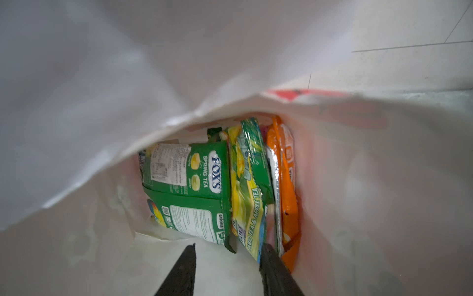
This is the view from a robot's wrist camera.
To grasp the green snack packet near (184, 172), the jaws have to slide left.
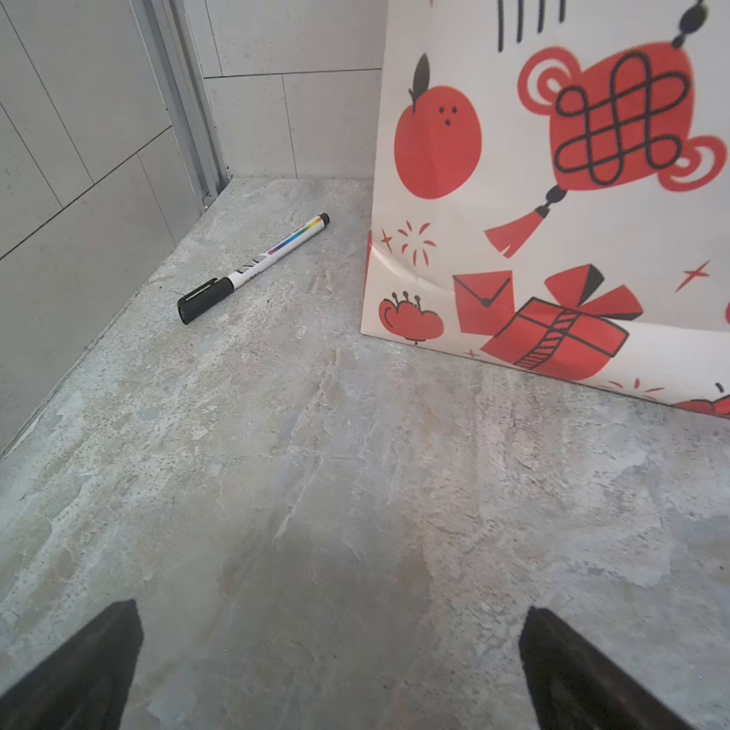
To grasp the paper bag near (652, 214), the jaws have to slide right.
